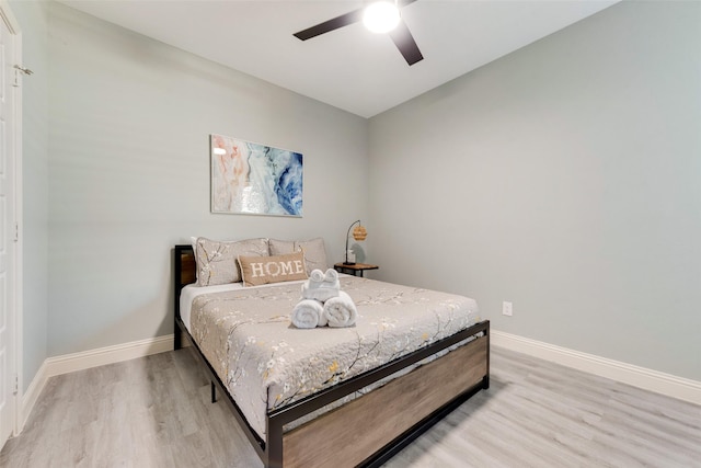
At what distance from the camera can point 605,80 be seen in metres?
2.20

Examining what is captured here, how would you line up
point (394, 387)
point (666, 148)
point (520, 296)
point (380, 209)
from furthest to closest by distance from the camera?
point (380, 209) > point (520, 296) > point (666, 148) > point (394, 387)

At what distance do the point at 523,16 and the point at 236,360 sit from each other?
3.11 metres

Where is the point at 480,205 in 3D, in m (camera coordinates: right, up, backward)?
(1.33, 0.29, -2.93)

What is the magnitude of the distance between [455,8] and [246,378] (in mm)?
2781

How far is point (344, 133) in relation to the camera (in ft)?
13.1

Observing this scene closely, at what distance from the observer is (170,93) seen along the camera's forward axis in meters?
2.63

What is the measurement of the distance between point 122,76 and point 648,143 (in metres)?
4.10

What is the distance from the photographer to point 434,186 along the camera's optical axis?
11.0ft

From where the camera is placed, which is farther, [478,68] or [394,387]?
[478,68]

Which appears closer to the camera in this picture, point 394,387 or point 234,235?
point 394,387

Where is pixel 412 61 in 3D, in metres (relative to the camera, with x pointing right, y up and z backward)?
(0.47, 1.32, -2.20)

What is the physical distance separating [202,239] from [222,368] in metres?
1.44

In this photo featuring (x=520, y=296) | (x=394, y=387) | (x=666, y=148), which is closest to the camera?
(x=394, y=387)

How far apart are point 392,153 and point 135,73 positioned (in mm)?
2828

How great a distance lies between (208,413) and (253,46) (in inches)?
116

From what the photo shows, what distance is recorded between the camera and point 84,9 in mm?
2240

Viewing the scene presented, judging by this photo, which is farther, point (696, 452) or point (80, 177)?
point (80, 177)

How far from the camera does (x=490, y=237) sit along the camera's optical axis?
2855 millimetres

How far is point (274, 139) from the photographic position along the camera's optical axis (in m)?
3.30

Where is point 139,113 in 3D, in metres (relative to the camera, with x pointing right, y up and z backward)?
(-1.83, 1.04, -2.49)

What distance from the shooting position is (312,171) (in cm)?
365

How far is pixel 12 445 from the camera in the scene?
1.42m
